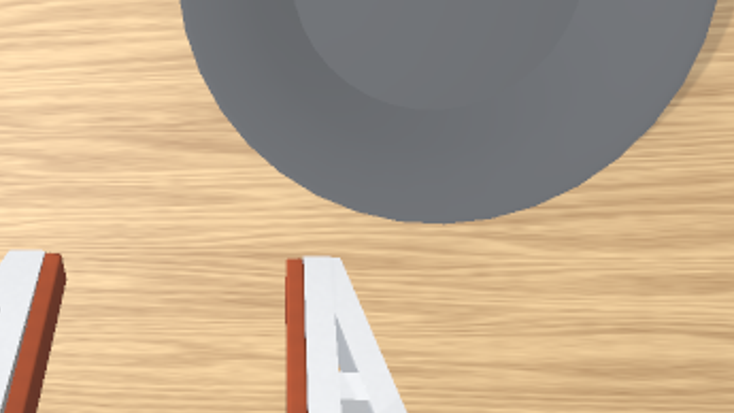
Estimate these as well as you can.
**Question:** I want to know how far the point at x=69, y=258 is from the camera. Roughly is fine.
**Answer:** About 357 mm.

**Question:** I want to know how far the point at x=622, y=88 is from the camera. Roughly is fine.
**Answer:** About 315 mm.

**Question:** I want to know how far the point at x=618, y=288 is from the camera. Roughly is fine.
**Answer:** About 348 mm.

